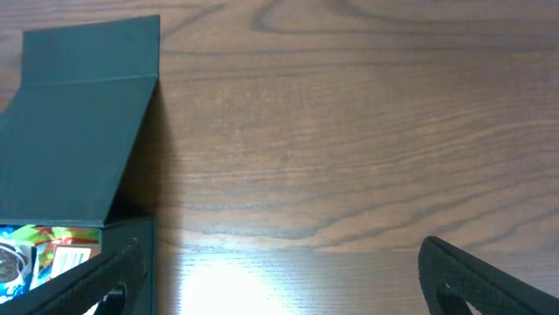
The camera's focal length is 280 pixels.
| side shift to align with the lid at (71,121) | left 0.241 m |
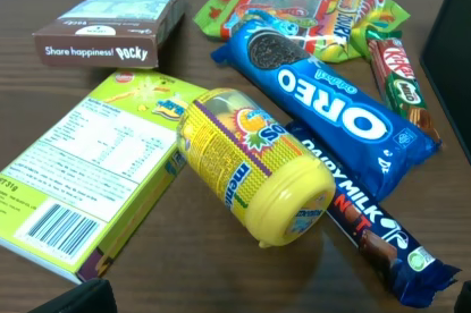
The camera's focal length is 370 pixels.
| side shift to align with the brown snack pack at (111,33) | left 0.113 m |
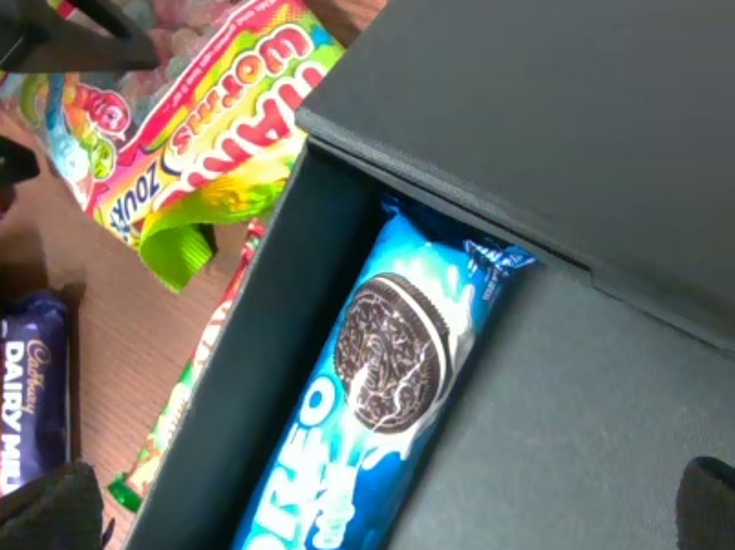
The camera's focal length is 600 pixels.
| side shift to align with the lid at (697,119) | right 0.073 m |
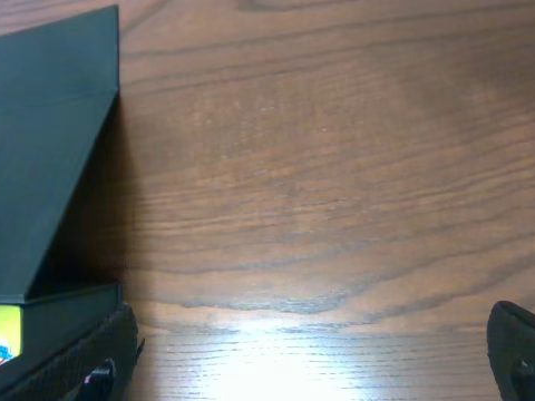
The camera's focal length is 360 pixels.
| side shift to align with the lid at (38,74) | left 0.256 m |
